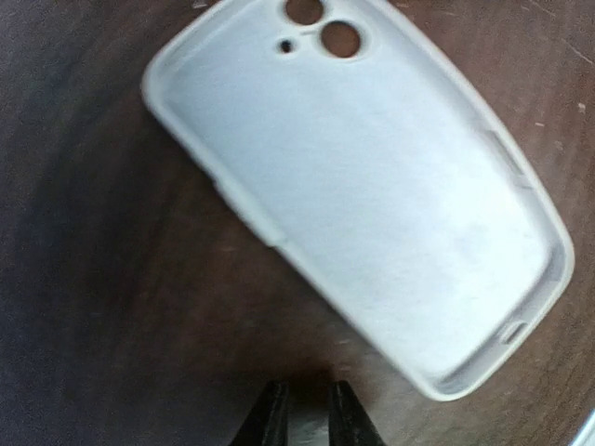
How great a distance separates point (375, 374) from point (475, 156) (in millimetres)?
82

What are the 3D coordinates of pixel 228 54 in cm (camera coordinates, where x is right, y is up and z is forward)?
(-2.5, 5.8, 8.9)

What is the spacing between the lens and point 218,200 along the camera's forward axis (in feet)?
0.300

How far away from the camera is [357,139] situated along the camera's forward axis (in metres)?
0.092

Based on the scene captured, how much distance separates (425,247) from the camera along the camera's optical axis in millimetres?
95

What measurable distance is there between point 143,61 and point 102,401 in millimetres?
128

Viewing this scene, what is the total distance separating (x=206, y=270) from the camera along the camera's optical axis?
0.303ft

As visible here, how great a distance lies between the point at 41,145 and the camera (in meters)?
0.087

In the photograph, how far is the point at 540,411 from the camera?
0.103 metres

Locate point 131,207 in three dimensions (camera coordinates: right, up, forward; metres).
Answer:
(-0.056, 0.008, 0.090)

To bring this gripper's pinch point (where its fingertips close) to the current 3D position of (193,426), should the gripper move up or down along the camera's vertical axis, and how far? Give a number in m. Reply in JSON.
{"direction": "down", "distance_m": 0.019}

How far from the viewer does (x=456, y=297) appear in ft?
0.317

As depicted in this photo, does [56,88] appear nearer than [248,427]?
No

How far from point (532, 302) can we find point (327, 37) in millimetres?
123

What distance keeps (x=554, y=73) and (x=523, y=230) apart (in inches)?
2.93

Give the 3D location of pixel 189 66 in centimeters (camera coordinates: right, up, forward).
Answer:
(-3.8, 5.4, 8.8)

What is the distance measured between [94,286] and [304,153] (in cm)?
8.4

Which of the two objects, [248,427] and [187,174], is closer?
[248,427]

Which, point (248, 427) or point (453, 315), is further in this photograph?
point (453, 315)

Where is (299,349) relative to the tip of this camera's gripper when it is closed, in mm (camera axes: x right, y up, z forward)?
(-3, 15, 2)

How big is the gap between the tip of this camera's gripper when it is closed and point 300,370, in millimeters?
9

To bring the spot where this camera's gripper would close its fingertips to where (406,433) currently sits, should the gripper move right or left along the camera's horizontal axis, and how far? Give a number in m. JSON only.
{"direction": "right", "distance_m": 0.038}

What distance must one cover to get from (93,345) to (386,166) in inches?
4.72

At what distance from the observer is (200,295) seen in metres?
0.093

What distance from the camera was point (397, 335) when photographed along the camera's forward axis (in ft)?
0.316
